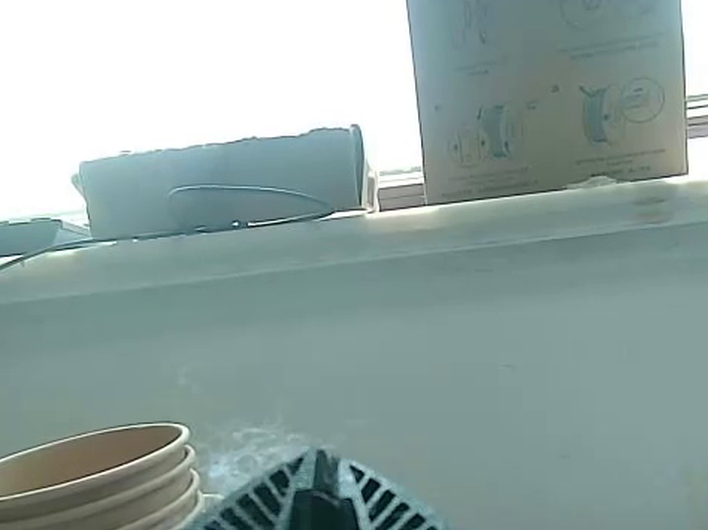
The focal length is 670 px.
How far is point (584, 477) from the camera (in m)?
0.480
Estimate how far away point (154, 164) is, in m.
0.451
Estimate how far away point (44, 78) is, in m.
0.802
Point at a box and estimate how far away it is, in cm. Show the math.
Position in the image: (542, 84)
Endpoints: (417, 92), (685, 68)
Apparent span = √((685 - 417)² + (92 - 68)²) = 269 px
Actual span ≈ 18.0 cm
Depth = focal length × actual span / apparent span = 670 × 18.0 / 269 = 44.8 cm
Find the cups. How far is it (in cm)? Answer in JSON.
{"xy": [72, 518], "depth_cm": 18.6}
